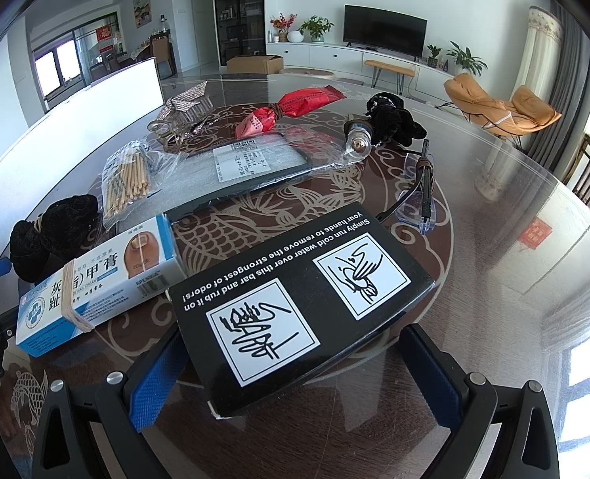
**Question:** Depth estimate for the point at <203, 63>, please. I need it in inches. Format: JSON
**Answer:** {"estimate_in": 137.3}

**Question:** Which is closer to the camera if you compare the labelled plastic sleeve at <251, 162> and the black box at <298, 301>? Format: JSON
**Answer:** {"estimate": "black box"}

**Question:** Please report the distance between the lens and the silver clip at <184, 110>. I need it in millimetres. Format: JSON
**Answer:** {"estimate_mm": 199}

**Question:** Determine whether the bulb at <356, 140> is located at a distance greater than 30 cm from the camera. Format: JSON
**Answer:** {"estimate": false}

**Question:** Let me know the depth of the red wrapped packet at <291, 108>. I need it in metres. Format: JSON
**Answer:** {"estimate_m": 0.232}

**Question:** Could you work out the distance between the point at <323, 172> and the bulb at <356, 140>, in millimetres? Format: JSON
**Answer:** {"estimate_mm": 40}

